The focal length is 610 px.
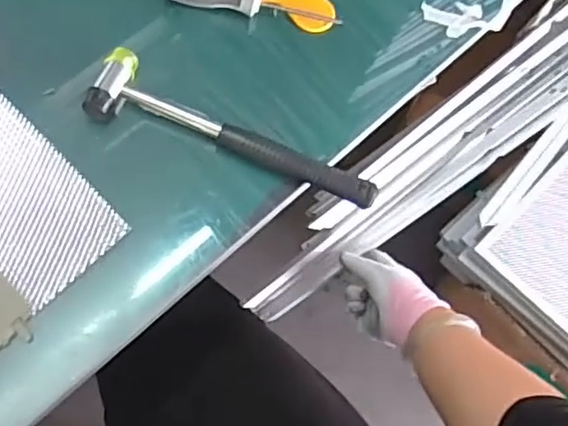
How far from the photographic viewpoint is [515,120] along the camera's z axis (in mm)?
774

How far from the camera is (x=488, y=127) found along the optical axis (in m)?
0.77

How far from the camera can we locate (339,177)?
0.49m

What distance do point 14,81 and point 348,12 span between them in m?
0.62

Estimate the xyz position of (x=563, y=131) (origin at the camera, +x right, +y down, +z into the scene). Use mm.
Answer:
(331, -95, 795)

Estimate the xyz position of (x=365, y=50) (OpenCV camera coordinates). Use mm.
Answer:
(89, -185, 729)

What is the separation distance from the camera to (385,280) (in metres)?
0.66

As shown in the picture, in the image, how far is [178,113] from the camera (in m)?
0.49

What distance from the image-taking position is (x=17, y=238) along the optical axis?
17.28 inches

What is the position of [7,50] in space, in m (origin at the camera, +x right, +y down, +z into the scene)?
(-0.476, -0.279, 1.004)

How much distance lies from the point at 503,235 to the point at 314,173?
377 millimetres

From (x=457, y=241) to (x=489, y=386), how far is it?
30.8 cm

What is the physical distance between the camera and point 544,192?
2.628ft

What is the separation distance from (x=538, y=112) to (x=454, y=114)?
0.334ft

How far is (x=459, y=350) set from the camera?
0.56 m

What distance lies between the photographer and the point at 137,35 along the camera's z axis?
96.0 cm

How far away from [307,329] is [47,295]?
33.59 inches

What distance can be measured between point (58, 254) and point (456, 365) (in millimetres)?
352
